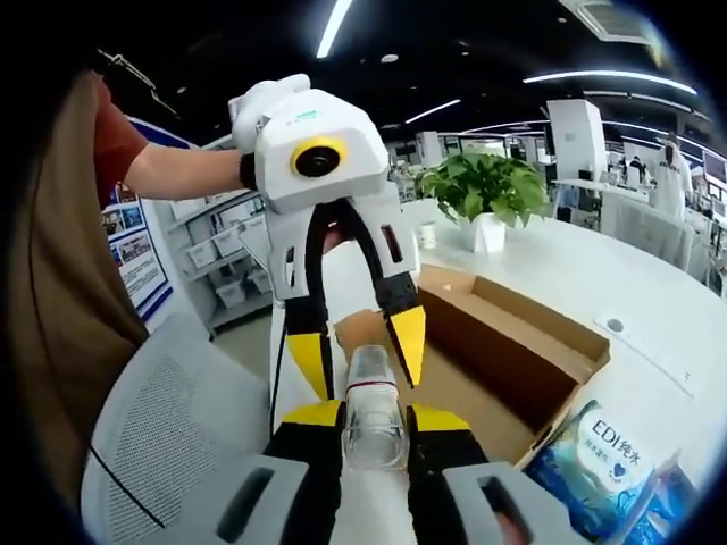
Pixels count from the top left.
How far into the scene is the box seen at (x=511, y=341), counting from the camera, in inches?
Seen from the camera, the box seen at (x=511, y=341) lies at a depth of 9.4 inches.
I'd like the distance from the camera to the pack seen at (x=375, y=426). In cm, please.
The camera is separated from the pack seen at (x=375, y=426) by 8.3 centimetres.
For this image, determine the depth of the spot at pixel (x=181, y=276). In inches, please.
The z-distance from the camera to the spot at pixel (x=181, y=276) is 67.6 inches.
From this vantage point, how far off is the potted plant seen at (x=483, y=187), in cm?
The potted plant seen at (x=483, y=187) appears at a camera distance of 54.4 centimetres.
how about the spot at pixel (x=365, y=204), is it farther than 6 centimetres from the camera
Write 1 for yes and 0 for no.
1
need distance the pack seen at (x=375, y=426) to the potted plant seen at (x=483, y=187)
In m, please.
The segment joining the pack seen at (x=375, y=426) and the potted plant seen at (x=483, y=187) has a length of 0.633 metres.
